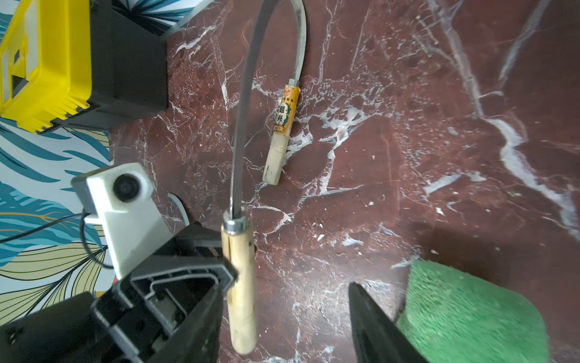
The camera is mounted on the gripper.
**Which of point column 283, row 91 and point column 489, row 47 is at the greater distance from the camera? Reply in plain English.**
I think point column 283, row 91.

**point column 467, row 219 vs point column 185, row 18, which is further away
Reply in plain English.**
Point column 185, row 18.

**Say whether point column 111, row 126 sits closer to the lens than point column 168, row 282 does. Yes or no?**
No.

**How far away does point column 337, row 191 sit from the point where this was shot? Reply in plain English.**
Close to 26.3cm.

